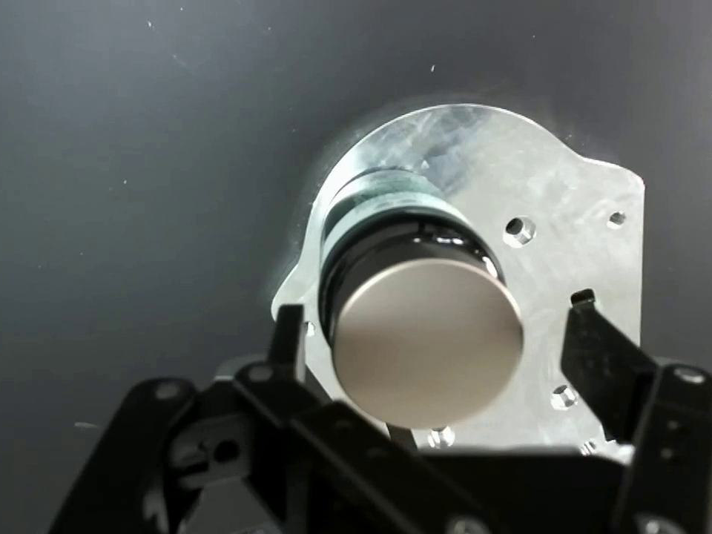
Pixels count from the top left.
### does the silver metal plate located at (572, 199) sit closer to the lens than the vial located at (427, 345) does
no

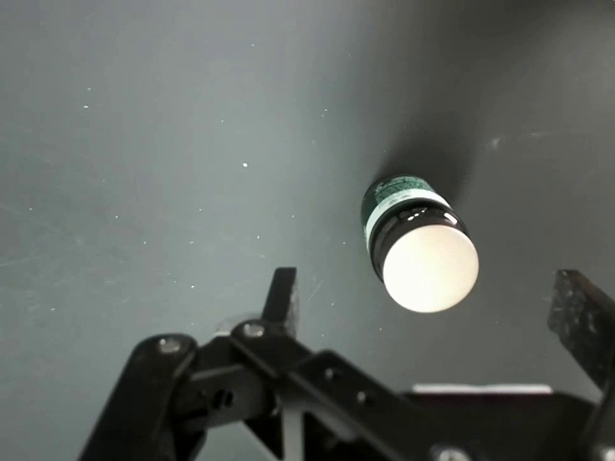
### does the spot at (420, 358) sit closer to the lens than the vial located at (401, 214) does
no

